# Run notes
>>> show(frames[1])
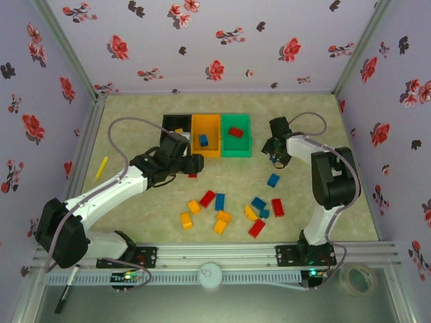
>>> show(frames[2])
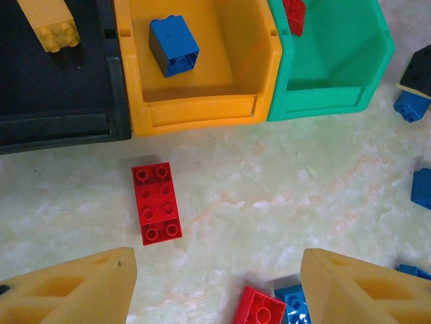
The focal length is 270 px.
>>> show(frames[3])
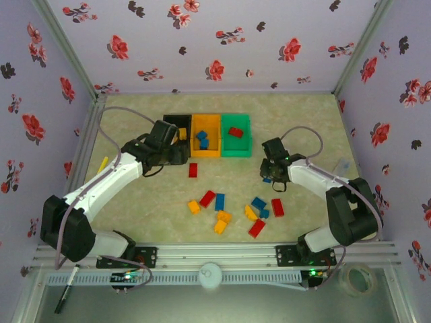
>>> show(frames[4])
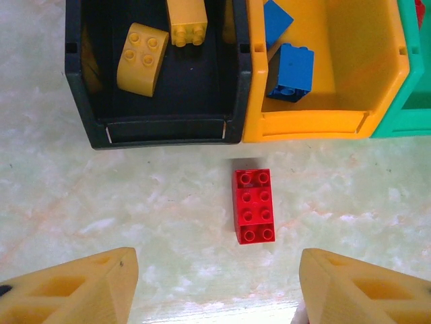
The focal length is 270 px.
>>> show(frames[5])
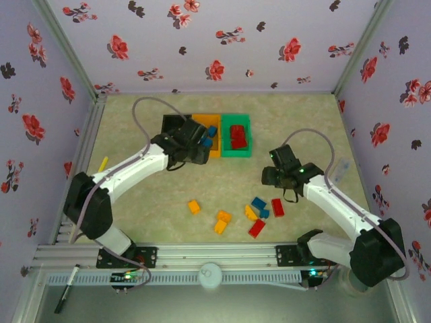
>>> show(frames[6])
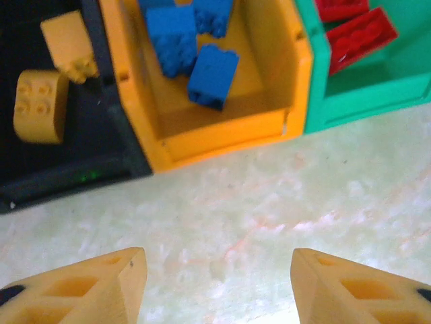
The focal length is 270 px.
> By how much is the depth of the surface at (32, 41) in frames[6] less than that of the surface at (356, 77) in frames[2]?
1.5 in
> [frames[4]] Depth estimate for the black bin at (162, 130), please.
roughly 8.2 in
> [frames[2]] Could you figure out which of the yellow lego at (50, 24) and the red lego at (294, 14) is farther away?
the red lego
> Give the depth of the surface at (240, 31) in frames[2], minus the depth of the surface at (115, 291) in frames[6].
7.1 in
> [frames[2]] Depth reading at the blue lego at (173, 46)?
roughly 9.1 in
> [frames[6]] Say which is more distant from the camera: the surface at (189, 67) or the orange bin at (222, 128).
the surface at (189, 67)
